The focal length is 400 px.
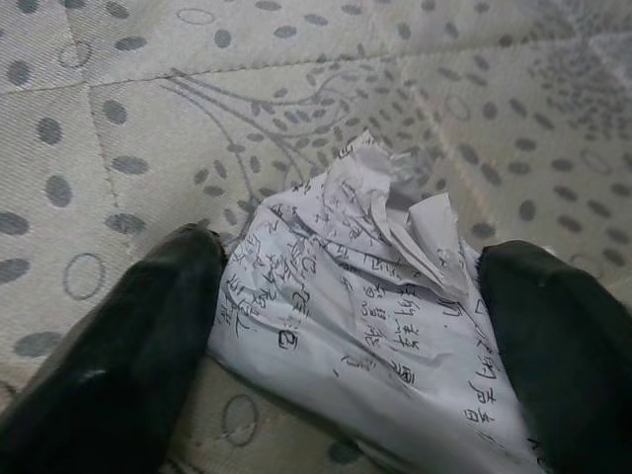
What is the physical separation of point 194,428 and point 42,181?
6.6cm

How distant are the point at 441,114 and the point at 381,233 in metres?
0.06

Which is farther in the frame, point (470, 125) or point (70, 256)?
point (470, 125)

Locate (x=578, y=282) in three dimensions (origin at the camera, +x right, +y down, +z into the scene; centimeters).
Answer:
(4.7, 0.9, 7.1)

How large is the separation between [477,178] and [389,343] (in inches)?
2.68

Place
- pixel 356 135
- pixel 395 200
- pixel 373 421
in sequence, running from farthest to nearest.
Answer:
pixel 356 135 → pixel 395 200 → pixel 373 421

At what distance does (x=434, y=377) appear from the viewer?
8.0cm

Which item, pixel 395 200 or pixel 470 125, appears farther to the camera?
pixel 470 125

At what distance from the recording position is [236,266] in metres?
0.09

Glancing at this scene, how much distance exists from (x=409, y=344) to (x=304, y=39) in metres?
0.10

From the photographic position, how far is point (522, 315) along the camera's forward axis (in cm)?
8.1

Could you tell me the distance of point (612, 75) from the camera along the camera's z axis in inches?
6.18

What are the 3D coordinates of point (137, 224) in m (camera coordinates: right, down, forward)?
(-0.042, -0.002, 0.096)

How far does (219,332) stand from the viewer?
0.09 meters

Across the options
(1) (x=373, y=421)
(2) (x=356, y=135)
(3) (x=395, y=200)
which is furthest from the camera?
(2) (x=356, y=135)

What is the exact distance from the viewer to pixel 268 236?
96 millimetres

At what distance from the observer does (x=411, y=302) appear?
3.57 inches

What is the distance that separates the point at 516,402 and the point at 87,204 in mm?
103

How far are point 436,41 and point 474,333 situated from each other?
10.4cm

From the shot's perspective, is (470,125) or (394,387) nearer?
(394,387)

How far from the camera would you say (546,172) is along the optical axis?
5.11 inches

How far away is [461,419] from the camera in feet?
0.25

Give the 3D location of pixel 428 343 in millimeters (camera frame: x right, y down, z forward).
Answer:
(24, 23, 85)
